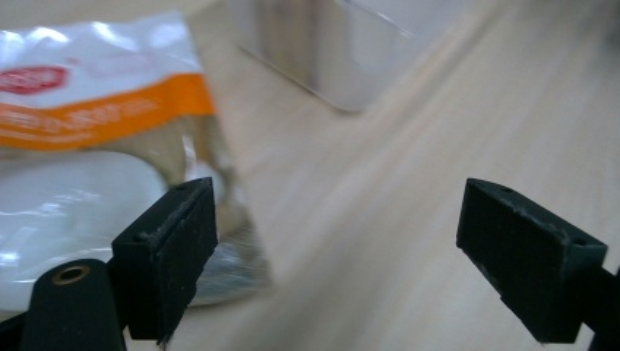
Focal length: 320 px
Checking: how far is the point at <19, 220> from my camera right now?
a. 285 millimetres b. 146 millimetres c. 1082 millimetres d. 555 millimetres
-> b. 146 millimetres
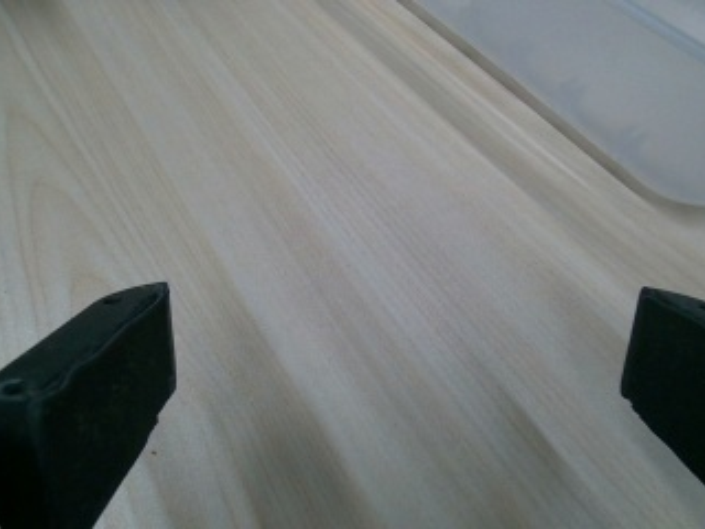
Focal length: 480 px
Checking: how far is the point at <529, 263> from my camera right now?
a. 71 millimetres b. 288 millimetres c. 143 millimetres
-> c. 143 millimetres
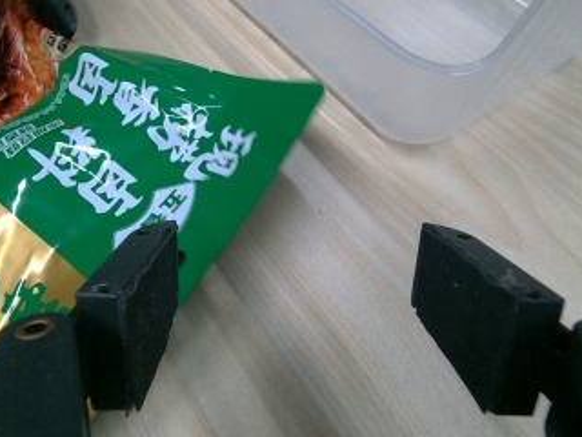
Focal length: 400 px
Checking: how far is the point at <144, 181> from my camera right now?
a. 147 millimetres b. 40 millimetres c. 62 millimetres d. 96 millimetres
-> a. 147 millimetres
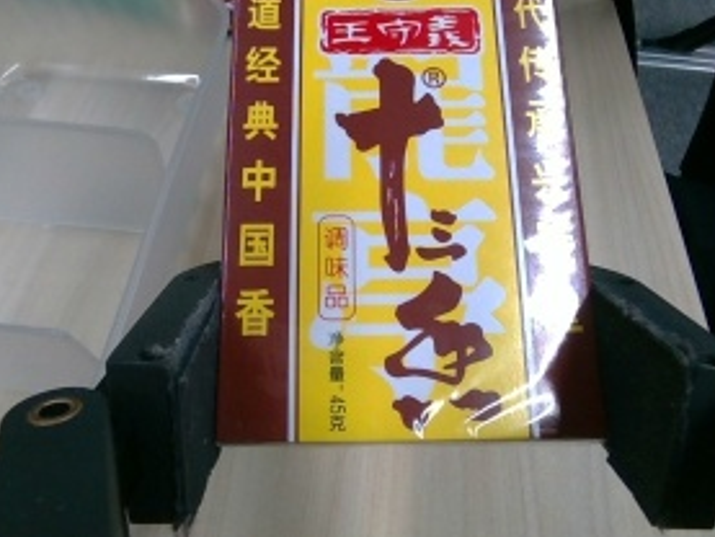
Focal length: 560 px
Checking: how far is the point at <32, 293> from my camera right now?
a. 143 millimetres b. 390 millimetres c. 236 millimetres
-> c. 236 millimetres
